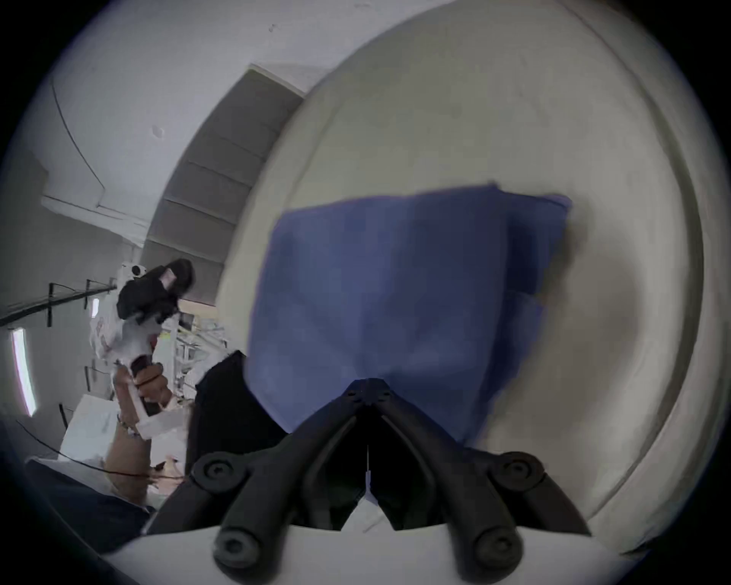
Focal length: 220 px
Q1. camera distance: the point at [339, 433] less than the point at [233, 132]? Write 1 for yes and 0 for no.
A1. 1

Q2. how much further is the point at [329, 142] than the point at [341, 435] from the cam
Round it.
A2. Around 21cm, I think.

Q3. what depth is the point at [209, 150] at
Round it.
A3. About 57cm.

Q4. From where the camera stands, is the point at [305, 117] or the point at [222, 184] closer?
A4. The point at [305, 117] sits closer.

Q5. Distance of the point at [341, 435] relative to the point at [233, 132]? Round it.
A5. I get 104cm.

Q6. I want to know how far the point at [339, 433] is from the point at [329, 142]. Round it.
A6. It comes to 35cm.

